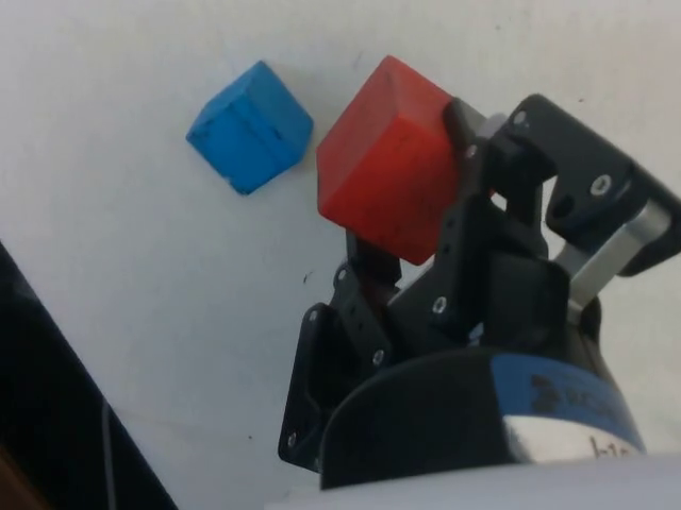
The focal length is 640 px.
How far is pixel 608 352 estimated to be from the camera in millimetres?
507

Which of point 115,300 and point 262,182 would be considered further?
point 115,300

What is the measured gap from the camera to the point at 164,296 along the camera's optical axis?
0.521 m

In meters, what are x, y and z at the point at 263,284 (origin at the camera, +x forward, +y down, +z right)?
(0.502, 0.014, -0.061)

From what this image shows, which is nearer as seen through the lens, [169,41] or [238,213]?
[169,41]

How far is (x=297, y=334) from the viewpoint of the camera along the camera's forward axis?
1.743 ft

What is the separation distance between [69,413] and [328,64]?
49.4 centimetres

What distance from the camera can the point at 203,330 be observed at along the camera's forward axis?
1.772 ft

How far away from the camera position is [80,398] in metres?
0.667

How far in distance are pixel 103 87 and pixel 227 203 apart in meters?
0.108

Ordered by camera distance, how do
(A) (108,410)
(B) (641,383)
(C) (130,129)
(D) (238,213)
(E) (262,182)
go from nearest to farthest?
(E) (262,182), (C) (130,129), (D) (238,213), (B) (641,383), (A) (108,410)

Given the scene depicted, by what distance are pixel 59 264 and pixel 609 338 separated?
430mm

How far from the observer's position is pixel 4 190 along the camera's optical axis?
1.552ft

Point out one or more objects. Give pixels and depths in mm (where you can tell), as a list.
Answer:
- red cube (385, 159)
- blue cube (250, 126): 365 mm

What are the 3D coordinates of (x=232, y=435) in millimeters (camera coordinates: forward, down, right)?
(623, 162, -105)

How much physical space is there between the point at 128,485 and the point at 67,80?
0.439 m

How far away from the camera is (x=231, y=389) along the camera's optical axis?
1.908ft

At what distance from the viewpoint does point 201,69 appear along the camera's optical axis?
0.401 meters
